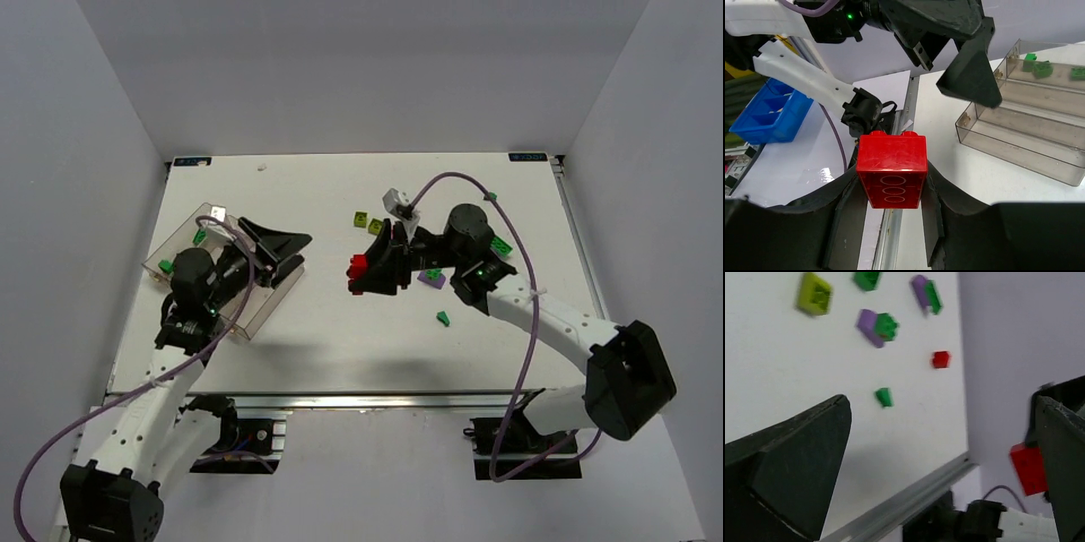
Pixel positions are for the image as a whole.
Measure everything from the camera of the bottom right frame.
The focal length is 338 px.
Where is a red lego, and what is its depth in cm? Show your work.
Pixel: (1028, 467)
Endpoints: (1021, 444), (1036, 493)
Size in pixels = sqrt((1036 - 1021)^2 + (493 - 444)^2) = 51 px
Physical size ≈ 3.4 cm
Distance = focal length * physical size / size in pixels = 338 * 3.4 / 51 = 22.5 cm
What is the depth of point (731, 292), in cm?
32.8
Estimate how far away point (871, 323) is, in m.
0.50
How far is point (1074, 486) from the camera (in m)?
0.10
